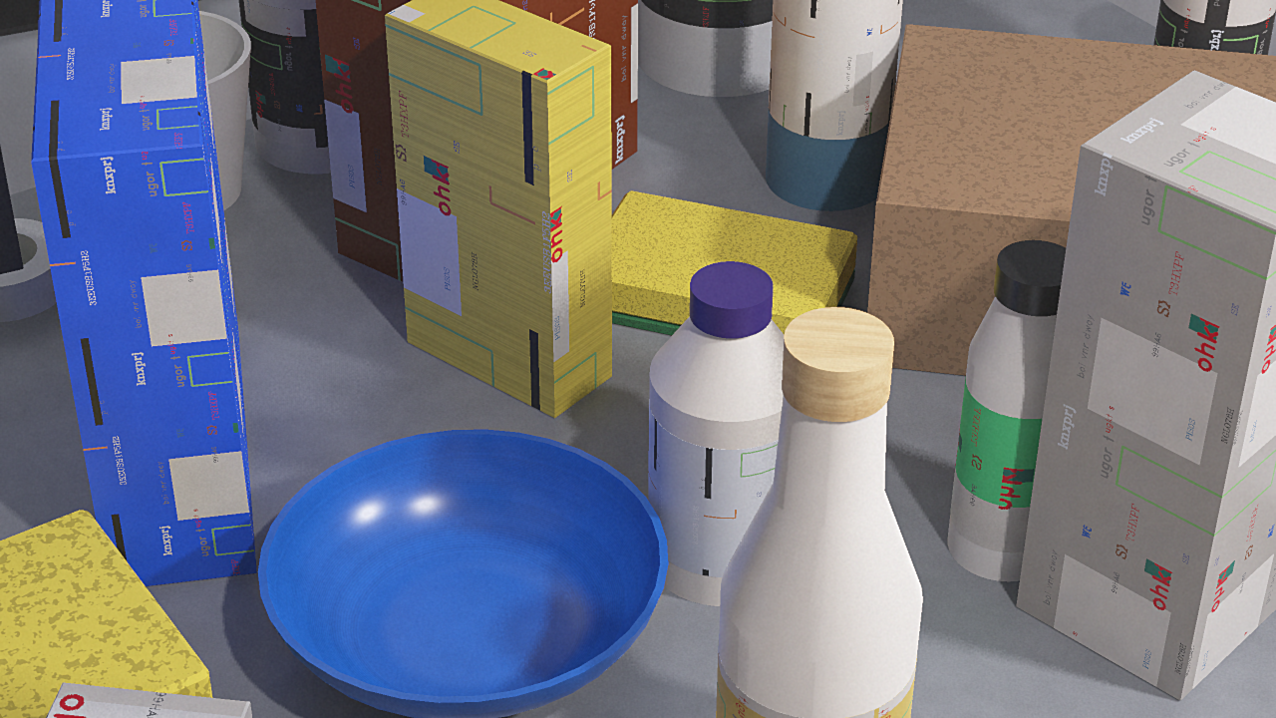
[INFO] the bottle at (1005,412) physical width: 3.1 cm
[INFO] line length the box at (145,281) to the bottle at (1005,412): 31.4 cm
